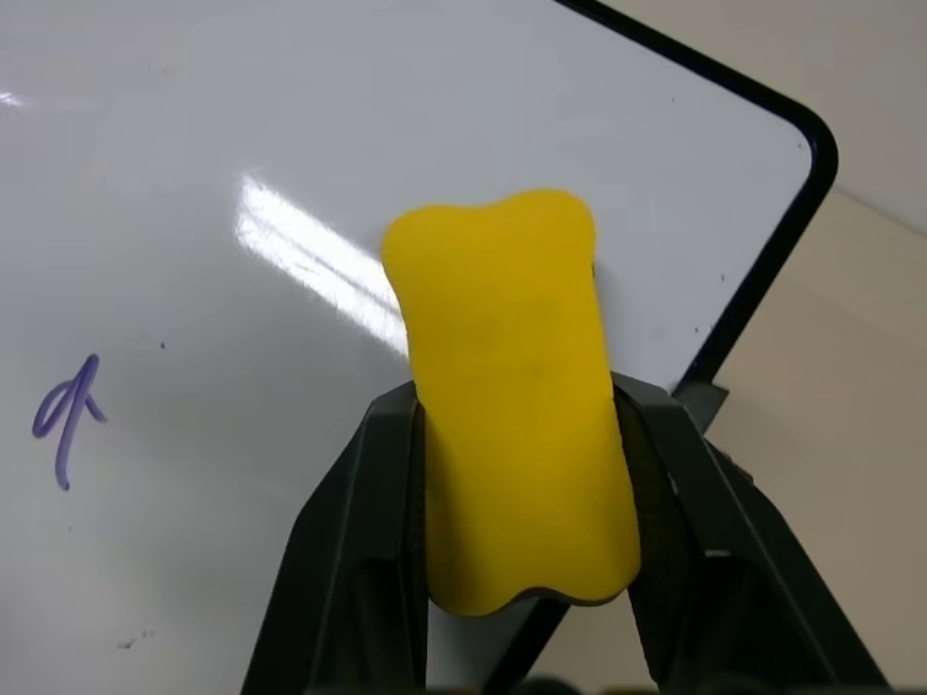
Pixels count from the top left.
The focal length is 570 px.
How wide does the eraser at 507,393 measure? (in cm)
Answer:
2.9 centimeters
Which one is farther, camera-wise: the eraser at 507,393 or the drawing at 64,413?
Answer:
the drawing
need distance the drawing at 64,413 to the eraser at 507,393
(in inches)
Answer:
3.7 inches
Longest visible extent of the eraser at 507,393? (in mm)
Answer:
63 millimeters
